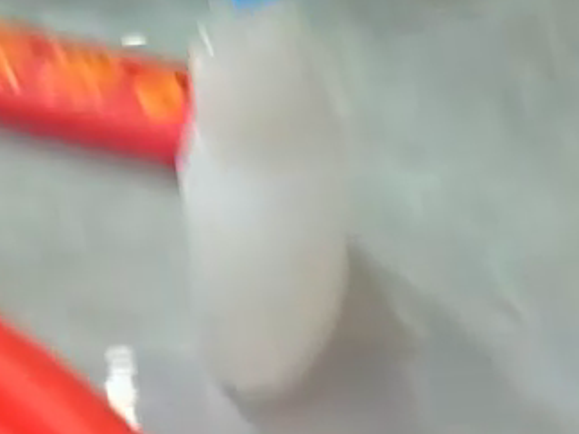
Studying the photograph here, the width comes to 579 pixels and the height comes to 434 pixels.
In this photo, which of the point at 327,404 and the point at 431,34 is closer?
the point at 327,404

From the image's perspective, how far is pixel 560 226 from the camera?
0.203m

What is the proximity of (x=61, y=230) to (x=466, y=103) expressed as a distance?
75 mm

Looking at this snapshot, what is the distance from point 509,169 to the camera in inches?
8.29

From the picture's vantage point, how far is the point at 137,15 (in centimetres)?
24.1

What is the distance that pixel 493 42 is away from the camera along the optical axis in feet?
0.754

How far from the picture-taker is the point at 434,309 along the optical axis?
0.195 metres

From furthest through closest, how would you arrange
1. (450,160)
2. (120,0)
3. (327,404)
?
(120,0)
(450,160)
(327,404)

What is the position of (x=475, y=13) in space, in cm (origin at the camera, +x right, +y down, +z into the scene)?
(3.5, -3.8, 23.4)

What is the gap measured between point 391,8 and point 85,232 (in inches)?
2.89

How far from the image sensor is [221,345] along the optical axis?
0.626ft

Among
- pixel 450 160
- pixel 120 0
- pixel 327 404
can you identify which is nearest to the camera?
pixel 327 404

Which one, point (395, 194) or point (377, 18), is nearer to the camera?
point (395, 194)

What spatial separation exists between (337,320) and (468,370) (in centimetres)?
2.2

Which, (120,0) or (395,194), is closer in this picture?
(395,194)

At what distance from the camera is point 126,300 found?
0.640ft

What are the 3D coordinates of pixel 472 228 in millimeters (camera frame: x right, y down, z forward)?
(30, 2, 202)

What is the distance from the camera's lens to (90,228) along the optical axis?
20.3 centimetres

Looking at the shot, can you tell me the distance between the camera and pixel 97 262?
19.9 centimetres

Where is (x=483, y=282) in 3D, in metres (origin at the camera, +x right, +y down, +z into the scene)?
(0.031, 0.010, 0.197)

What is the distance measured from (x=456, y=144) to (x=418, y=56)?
0.070ft
